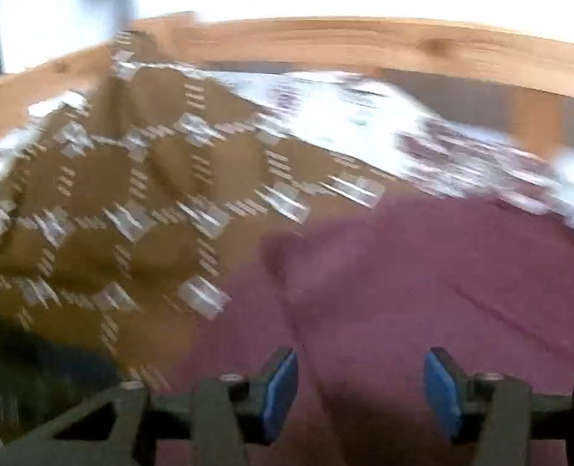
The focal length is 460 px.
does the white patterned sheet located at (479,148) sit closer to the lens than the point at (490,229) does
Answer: No.
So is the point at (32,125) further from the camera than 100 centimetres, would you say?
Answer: No.
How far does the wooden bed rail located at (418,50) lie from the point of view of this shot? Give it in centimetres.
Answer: It's roughly 40.7 centimetres from the lens.
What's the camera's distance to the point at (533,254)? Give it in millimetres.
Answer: 259 millimetres from the camera.
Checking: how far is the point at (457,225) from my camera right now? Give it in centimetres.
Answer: I'd say 30.9 centimetres.
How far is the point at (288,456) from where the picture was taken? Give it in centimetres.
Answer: I'd say 21.5 centimetres.
